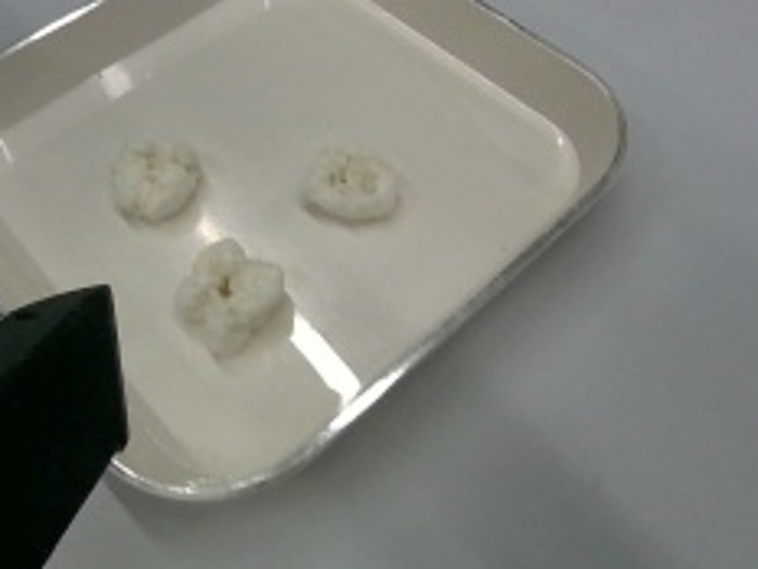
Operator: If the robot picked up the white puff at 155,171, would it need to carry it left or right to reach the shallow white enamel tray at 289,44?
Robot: Right
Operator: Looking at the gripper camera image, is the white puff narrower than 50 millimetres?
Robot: Yes
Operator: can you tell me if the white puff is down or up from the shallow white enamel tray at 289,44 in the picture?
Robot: Down
